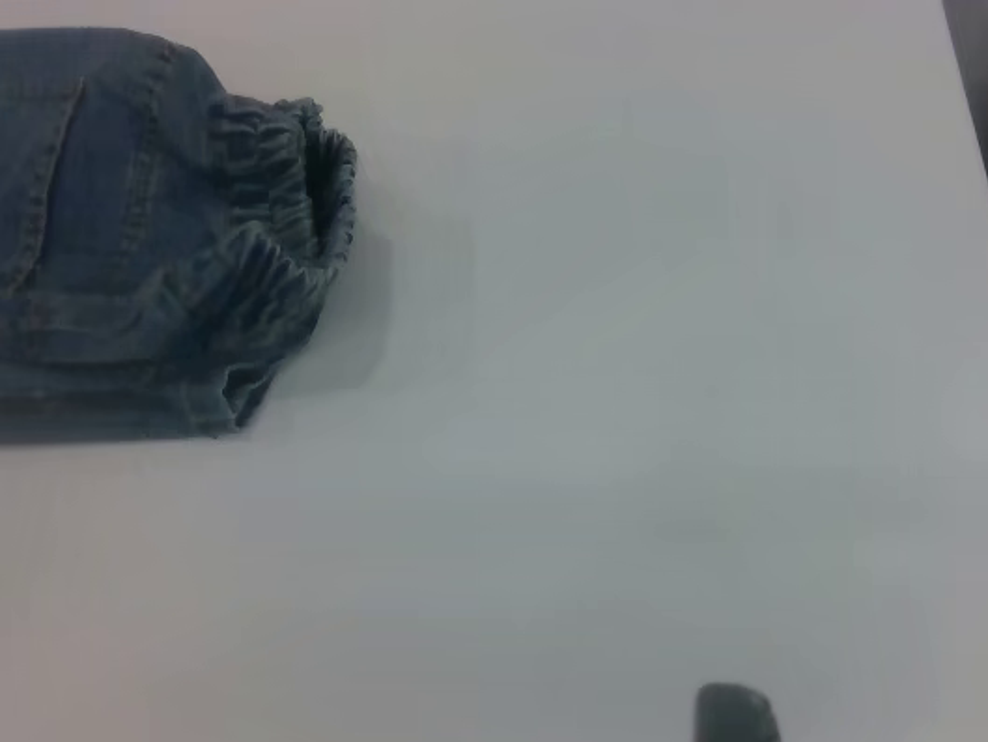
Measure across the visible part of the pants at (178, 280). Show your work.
True size ≈ 18.1 cm
Edge pixels: (178, 45), (178, 436)
Size in pixels = 436 − 45 = 391 px
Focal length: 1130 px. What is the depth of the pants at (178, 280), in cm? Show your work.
Distance = focal length × true size ÷ size in pixels = 1130 × 18.1 ÷ 391 = 52.3 cm
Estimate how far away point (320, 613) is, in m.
0.452
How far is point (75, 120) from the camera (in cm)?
53.5
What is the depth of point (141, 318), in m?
0.463
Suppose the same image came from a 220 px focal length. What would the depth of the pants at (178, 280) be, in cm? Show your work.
Distance = focal length × true size ÷ size in pixels = 220 × 18.1 ÷ 391 = 10.2 cm
